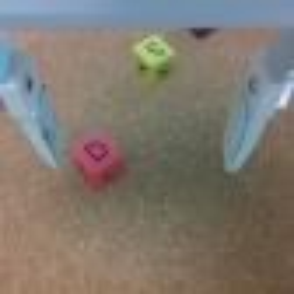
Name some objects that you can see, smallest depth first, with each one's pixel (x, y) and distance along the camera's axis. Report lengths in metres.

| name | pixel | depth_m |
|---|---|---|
| red letter cube | [96, 159] | 0.330 |
| yellow letter cube | [152, 57] | 0.396 |

